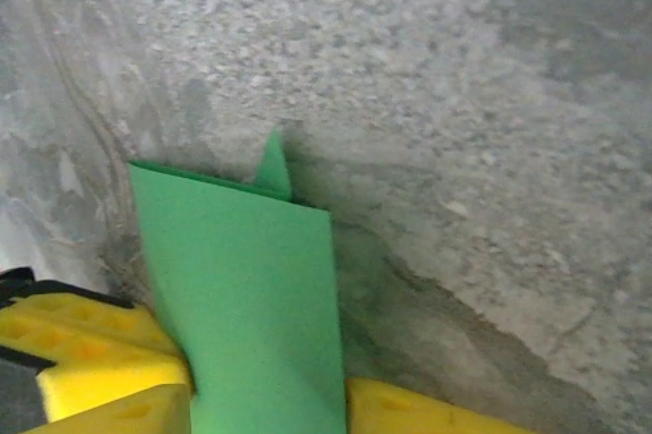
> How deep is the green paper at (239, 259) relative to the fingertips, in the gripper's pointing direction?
The green paper at (239, 259) is 1.2 in ahead.
